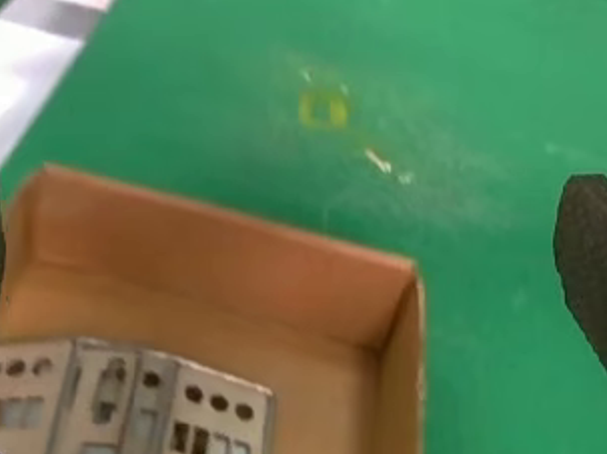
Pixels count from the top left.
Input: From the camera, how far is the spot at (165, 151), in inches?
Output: 19.5 in
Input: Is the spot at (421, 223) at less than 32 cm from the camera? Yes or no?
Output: No
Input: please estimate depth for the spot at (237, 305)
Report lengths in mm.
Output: 413 mm
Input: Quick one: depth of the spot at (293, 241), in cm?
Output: 38.9 cm
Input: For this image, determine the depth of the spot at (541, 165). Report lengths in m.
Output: 0.566 m
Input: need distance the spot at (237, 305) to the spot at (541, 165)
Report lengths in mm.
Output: 249 mm
